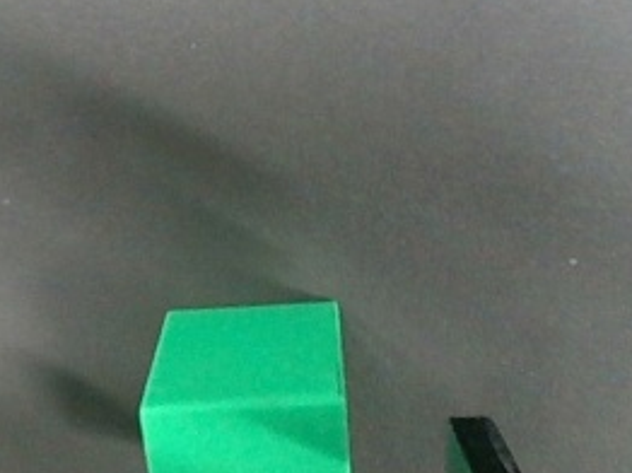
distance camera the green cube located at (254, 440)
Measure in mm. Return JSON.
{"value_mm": 164}
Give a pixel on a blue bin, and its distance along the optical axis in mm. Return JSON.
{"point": null, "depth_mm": null}
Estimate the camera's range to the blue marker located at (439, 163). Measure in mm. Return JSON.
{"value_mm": null}
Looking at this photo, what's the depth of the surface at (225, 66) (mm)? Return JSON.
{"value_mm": 169}
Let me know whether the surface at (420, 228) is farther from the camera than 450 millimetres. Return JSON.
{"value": false}
